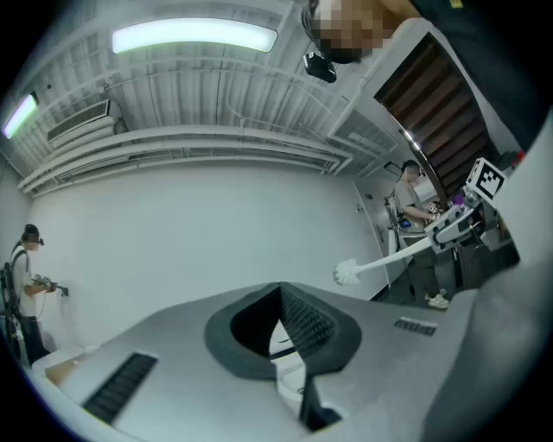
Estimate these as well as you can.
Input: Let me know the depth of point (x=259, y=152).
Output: 5.1 feet
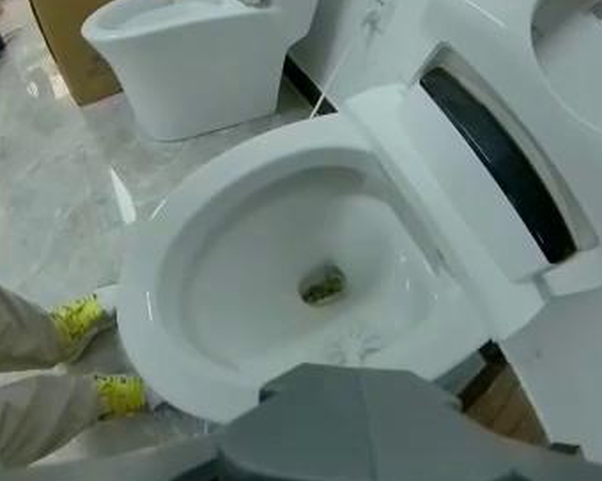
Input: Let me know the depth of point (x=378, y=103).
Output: 1.2 feet
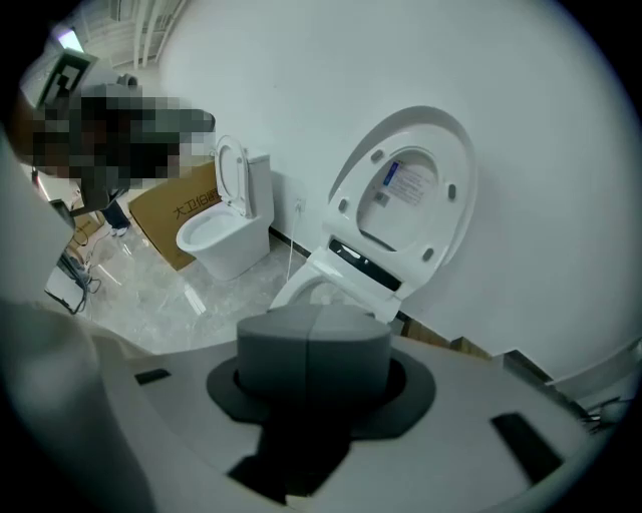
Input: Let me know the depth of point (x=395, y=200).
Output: 1.5 feet
